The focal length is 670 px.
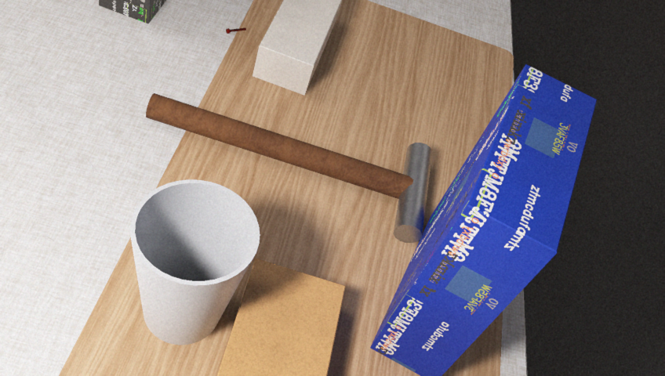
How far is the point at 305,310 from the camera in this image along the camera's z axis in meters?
0.523

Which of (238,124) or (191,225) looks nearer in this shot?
(191,225)

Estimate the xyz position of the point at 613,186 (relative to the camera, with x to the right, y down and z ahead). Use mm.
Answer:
(786, -5, 1876)

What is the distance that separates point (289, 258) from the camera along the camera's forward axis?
0.589m

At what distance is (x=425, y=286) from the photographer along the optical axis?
472 millimetres

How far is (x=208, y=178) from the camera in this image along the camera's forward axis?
0.621 metres

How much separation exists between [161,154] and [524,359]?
1.234 feet

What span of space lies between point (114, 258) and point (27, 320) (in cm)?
8.1

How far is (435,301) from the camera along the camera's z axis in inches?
18.82

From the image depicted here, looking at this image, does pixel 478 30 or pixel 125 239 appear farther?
pixel 478 30

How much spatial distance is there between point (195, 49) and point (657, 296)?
54.98 inches

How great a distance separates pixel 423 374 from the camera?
1.795 feet

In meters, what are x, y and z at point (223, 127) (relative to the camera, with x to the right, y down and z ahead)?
(-0.103, -0.057, 0.634)

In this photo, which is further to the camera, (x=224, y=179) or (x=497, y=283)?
(x=224, y=179)

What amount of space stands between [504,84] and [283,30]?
29.1 centimetres

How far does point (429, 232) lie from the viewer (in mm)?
578

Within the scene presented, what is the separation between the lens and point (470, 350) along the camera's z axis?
22.78 inches
